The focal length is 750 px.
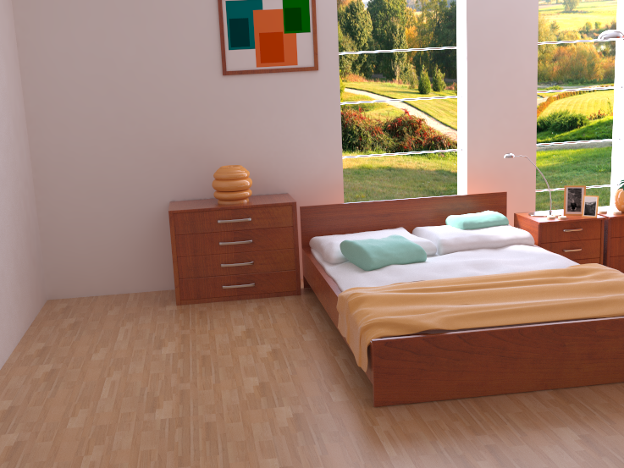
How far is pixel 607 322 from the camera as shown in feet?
10.7

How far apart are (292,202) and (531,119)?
1.87 m

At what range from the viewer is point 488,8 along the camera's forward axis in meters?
5.19

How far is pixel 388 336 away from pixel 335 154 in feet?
7.40

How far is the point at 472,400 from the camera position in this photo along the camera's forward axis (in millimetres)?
3209

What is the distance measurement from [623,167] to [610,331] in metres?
2.68

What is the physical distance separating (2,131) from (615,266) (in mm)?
3862

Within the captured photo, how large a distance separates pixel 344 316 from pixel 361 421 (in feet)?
2.35

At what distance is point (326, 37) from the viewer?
505 centimetres

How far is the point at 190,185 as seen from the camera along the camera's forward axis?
5.08m

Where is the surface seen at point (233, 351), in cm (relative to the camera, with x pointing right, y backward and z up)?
(-41, -391, -62)

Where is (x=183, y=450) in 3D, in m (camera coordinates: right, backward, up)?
(-0.49, -2.85, -0.83)

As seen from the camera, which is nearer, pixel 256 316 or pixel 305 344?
pixel 305 344

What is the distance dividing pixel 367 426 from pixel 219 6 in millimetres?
3051

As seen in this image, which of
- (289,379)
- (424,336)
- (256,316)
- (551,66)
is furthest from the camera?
(551,66)

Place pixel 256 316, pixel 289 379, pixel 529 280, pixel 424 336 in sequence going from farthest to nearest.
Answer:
pixel 256 316 > pixel 529 280 > pixel 289 379 > pixel 424 336

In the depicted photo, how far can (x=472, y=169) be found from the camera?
5384mm

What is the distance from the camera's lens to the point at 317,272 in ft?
14.6

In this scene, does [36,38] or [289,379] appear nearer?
[289,379]

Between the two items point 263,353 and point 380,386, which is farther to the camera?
point 263,353

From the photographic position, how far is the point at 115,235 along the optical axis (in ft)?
16.6

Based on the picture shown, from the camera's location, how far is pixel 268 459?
2766 millimetres

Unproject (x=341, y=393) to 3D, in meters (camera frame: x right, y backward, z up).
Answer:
(0.13, -3.34, -0.71)
